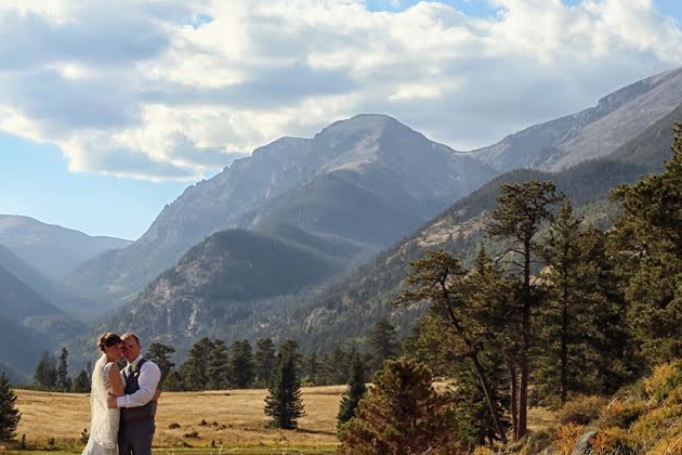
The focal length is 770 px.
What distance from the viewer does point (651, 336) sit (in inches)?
1610

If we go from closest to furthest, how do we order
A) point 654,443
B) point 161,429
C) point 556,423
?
point 654,443 → point 556,423 → point 161,429

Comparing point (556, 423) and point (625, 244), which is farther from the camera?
point (625, 244)

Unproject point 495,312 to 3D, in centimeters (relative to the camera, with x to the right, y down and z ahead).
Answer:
(737, 407, 3649)

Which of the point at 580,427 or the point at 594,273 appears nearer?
the point at 580,427

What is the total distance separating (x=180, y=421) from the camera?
73528 mm

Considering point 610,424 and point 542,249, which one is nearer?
point 610,424

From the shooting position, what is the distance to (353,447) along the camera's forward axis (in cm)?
3095

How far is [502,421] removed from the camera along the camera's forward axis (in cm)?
4463

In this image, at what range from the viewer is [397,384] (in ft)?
99.8

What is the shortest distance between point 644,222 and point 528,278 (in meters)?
10.9

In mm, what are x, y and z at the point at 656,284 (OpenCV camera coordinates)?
(14871, 2682, 35861)

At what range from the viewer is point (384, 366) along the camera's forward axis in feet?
105

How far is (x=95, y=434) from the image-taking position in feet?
31.2

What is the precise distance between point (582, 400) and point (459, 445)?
755 centimetres

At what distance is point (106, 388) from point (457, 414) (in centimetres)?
3899

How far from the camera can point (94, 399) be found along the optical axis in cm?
973

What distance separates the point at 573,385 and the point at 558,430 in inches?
764

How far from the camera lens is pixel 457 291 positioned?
37.0m

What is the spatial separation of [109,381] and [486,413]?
129 feet

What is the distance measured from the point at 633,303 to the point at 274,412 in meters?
44.4

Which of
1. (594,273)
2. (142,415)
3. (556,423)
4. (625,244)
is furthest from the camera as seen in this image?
(594,273)

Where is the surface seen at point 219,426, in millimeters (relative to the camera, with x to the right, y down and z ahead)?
(-11543, 18866, 72739)
